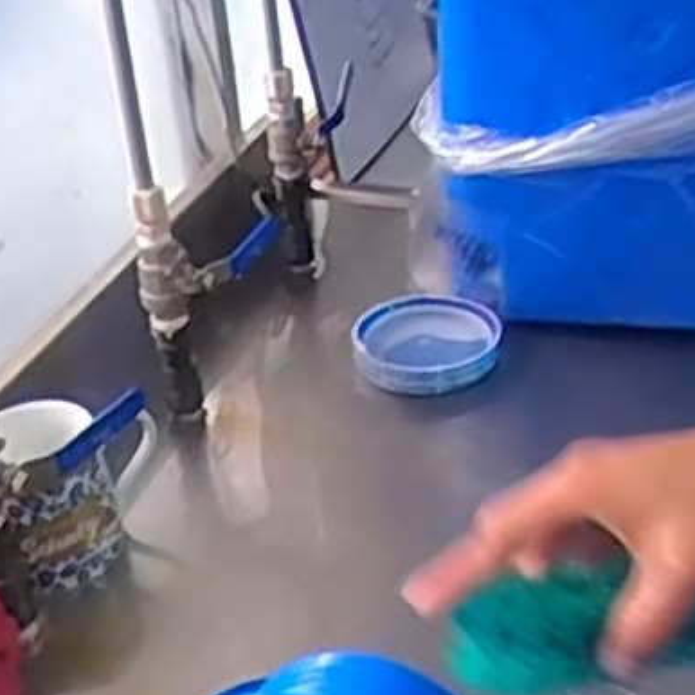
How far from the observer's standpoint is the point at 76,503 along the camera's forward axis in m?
0.81

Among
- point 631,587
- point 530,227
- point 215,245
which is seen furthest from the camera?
point 215,245

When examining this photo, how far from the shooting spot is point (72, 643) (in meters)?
0.83

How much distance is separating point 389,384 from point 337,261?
35.2 cm

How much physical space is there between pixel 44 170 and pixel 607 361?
497 millimetres

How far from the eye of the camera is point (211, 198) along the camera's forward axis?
1142mm

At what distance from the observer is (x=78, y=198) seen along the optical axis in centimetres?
107.4

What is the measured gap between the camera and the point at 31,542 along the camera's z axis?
0.81 metres

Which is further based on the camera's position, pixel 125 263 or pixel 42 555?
pixel 125 263

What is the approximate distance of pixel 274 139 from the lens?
1.11 m

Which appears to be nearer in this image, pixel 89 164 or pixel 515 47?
pixel 515 47

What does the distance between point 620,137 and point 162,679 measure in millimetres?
525

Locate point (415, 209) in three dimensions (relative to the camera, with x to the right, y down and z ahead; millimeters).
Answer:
(71, -145, 1289)

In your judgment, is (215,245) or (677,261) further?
(215,245)

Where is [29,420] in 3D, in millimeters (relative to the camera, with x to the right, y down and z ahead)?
(-215, 50, 839)

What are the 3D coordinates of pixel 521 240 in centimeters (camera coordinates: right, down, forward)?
(14.1, -8.7, 99.1)

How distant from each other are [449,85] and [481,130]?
44 mm

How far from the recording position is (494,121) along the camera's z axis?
3.162 ft

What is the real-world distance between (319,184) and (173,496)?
1.516 feet

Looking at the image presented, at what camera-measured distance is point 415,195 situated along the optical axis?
1.28 meters

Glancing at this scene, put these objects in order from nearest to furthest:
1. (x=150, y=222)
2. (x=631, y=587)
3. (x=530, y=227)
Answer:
(x=631, y=587), (x=150, y=222), (x=530, y=227)

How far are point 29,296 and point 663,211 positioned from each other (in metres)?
0.53

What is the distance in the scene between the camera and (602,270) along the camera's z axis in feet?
3.28
